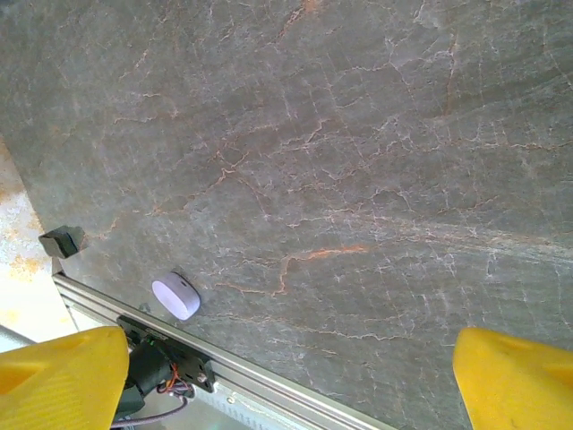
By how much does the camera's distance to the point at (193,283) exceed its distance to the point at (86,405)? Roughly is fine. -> I'd say 33 centimeters.
